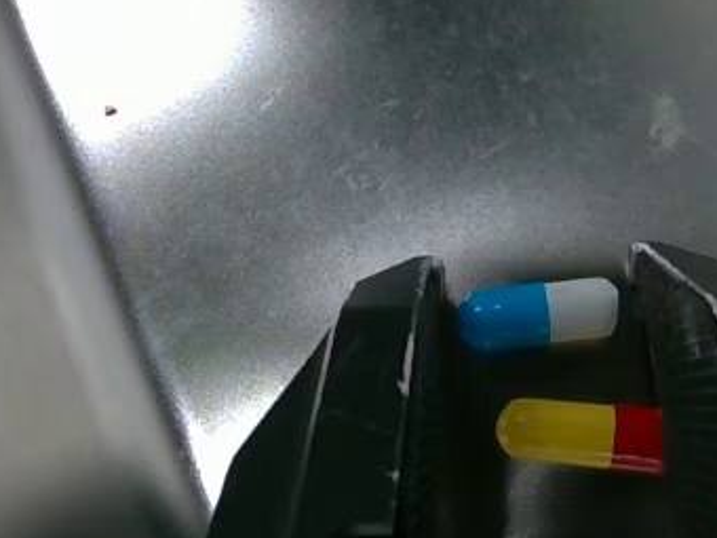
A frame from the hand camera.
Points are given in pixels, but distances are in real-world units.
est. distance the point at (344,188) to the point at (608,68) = 39 mm.
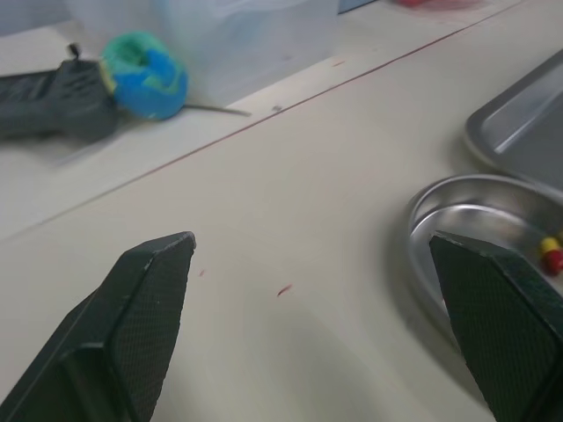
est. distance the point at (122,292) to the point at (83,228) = 182 mm.
